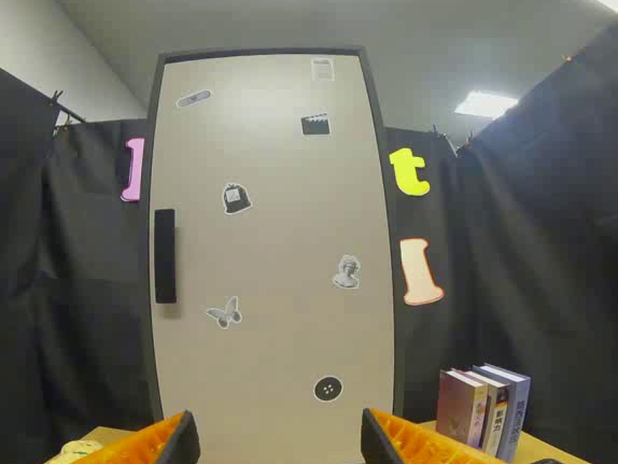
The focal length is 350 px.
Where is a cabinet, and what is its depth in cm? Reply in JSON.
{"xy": [276, 253], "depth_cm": 47.5}
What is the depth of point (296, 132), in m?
0.49
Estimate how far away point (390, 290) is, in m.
0.47
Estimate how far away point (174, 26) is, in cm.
195.0
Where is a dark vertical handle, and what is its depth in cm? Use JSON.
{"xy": [165, 255], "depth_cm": 45.8}
